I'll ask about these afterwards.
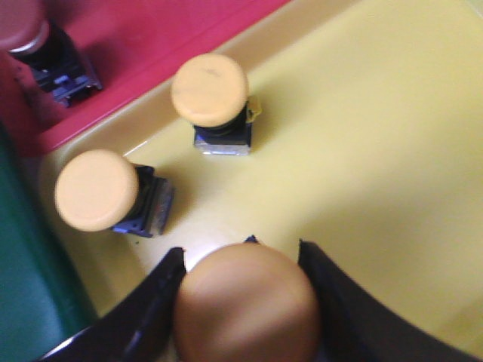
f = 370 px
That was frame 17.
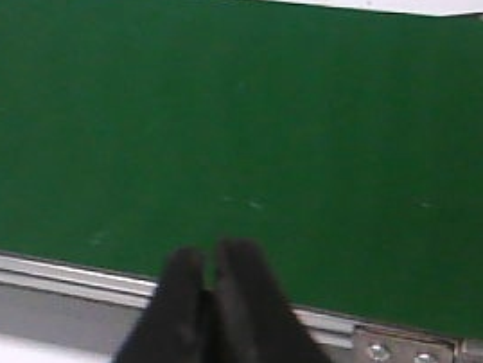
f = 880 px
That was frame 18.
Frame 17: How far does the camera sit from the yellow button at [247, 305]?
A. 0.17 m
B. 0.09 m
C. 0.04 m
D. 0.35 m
B
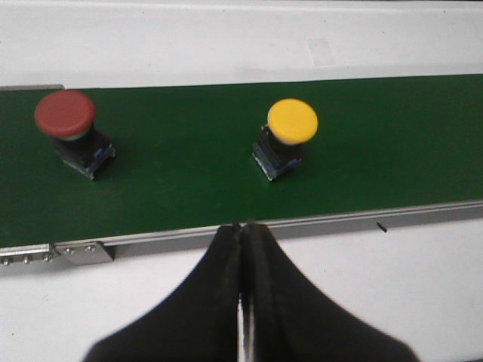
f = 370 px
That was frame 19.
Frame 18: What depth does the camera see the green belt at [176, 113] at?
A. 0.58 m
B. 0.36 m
B
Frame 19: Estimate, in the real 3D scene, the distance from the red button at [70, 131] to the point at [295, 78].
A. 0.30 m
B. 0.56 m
A
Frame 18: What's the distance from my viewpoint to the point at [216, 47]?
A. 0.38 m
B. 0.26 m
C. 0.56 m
A
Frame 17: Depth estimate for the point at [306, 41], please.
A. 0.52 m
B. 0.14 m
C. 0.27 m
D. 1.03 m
C
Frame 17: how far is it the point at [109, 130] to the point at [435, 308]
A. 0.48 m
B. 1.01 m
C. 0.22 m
C
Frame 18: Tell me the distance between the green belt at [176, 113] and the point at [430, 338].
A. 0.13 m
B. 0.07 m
A
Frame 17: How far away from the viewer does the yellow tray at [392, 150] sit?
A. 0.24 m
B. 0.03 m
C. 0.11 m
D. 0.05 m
A
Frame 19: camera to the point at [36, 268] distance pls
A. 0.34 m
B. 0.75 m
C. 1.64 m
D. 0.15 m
A
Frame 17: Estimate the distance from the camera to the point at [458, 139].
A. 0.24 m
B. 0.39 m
A
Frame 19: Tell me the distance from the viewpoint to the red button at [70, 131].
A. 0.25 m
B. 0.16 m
A
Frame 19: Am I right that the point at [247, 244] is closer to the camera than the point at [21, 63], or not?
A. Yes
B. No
A
